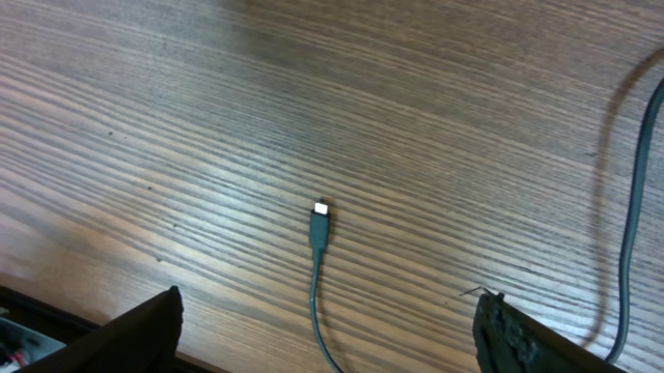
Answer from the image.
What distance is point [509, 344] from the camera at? 3 inches
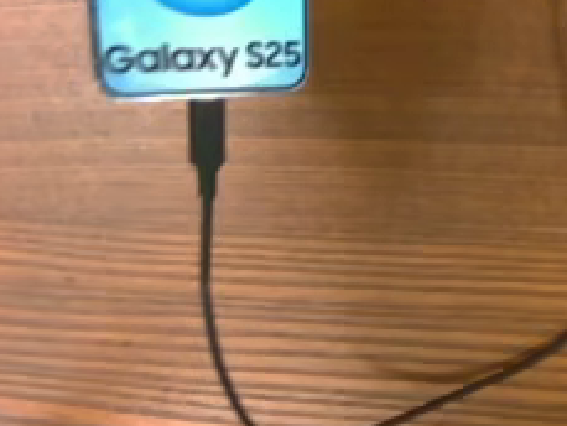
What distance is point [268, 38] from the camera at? 10 inches
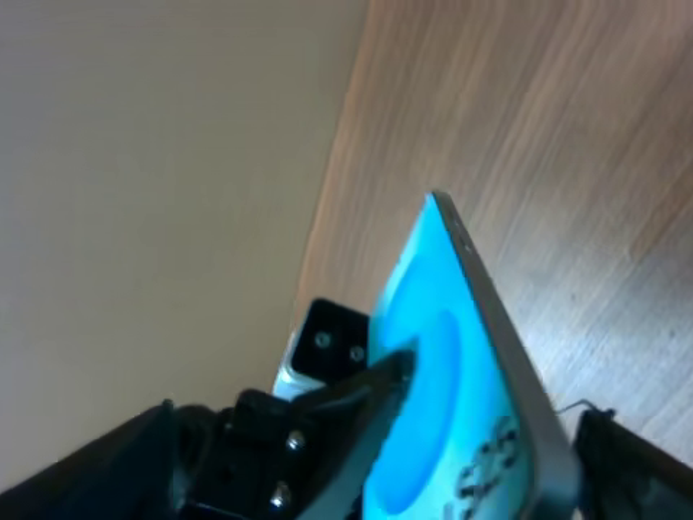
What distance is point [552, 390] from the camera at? 17 inches
